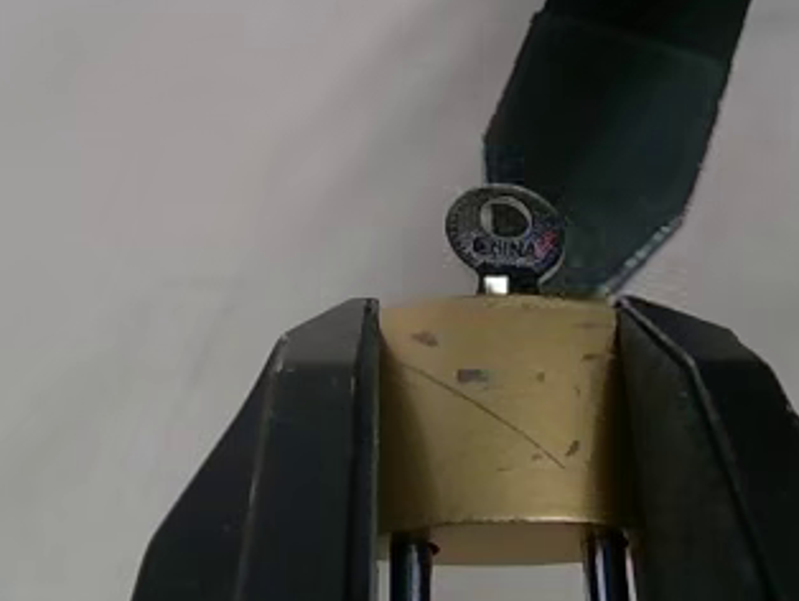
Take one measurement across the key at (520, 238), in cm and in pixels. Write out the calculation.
Real size ≈ 1.2 cm
Edge pixels: (449, 238), (563, 238)
Apparent size = 563 - 449 = 114 px
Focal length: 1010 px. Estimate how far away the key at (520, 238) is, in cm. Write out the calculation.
Depth = focal length × real size / apparent size = 1010 × 1.2 / 114 = 10.6 cm
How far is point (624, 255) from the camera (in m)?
0.11
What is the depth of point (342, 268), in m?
0.23
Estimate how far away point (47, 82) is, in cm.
25.5
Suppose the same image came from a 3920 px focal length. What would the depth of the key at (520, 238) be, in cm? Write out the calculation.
Depth = focal length × real size / apparent size = 3920 × 1.2 / 114 = 41.3 cm
